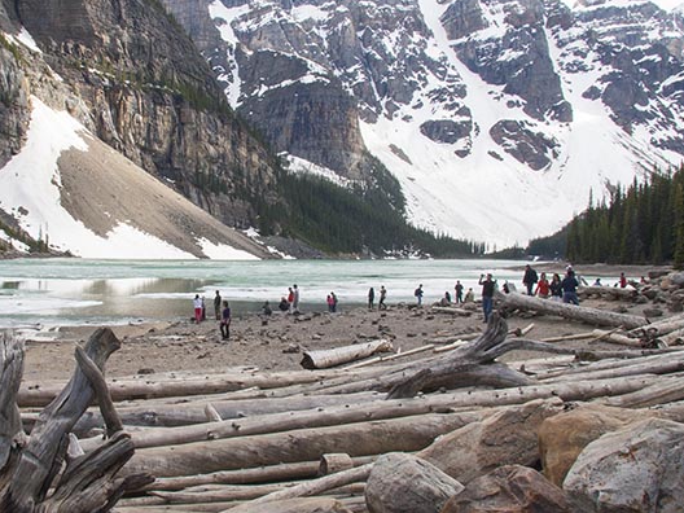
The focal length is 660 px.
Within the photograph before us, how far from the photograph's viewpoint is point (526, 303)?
1970 centimetres

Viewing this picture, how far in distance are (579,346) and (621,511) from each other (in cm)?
1232

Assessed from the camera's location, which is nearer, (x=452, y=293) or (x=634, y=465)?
(x=634, y=465)

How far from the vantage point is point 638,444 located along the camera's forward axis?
3451 mm

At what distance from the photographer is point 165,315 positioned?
3289 cm

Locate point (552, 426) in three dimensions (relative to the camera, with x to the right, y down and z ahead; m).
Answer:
(1.31, 1.08, 4.48)

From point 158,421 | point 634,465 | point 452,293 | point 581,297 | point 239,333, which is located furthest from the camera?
point 452,293

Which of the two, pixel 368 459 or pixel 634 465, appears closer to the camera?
pixel 634 465

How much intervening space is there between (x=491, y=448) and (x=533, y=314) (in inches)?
664

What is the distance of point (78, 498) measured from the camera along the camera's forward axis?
3573 millimetres

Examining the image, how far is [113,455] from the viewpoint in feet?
12.1

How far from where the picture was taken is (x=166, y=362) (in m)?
16.9

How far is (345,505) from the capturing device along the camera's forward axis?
437cm

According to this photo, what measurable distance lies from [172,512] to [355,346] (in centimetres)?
1004

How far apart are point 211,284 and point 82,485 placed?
56245mm

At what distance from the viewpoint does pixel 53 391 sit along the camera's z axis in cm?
832

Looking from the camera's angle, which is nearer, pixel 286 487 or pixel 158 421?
pixel 286 487

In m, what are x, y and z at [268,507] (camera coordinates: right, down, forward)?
(-0.50, 1.66, 4.40)

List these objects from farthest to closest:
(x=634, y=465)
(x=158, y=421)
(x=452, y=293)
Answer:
1. (x=452, y=293)
2. (x=158, y=421)
3. (x=634, y=465)

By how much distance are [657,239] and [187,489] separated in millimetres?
87168

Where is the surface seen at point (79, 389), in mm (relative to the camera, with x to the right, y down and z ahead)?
(-1564, 794, 3792)

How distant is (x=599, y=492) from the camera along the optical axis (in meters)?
3.35

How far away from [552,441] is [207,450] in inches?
122
